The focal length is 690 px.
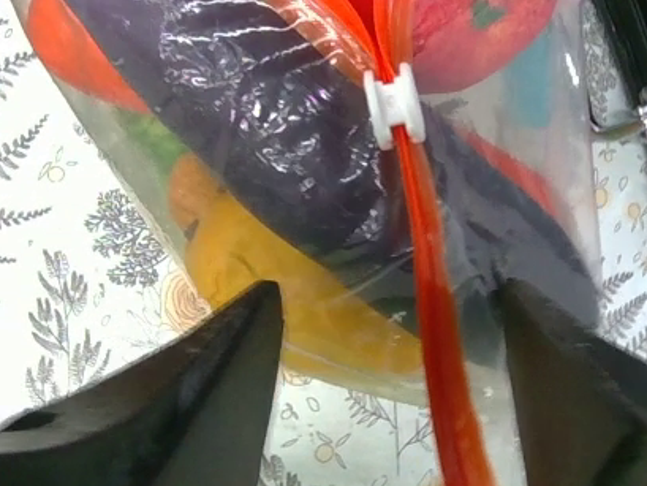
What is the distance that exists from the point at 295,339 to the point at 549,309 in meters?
0.065

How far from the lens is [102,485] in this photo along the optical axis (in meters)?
0.064

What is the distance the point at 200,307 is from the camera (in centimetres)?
34.2

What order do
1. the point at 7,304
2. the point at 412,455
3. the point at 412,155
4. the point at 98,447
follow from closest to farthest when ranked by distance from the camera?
the point at 98,447, the point at 412,155, the point at 7,304, the point at 412,455

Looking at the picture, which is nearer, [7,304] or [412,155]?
[412,155]

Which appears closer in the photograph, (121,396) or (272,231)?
(121,396)

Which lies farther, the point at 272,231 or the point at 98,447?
the point at 272,231

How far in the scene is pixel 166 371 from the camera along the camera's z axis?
9.8 centimetres

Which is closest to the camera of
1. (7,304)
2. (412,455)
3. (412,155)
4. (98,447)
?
(98,447)

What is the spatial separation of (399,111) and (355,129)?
0.043 feet

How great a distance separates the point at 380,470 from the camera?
35.9cm

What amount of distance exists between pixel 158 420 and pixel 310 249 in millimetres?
70

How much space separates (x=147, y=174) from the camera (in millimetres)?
162

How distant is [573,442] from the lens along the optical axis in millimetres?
89

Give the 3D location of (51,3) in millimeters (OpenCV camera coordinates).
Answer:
(-56, -50, 145)

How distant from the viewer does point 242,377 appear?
115mm

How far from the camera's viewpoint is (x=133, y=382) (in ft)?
0.309

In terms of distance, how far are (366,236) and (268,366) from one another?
0.107 ft

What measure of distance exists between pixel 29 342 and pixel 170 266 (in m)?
0.071

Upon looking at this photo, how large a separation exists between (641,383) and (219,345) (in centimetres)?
6.0

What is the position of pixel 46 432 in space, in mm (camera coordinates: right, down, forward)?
(-28, 19, 74)

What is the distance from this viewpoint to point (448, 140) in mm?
140

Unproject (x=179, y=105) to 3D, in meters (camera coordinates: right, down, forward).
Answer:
(-0.029, -0.028, 0.143)
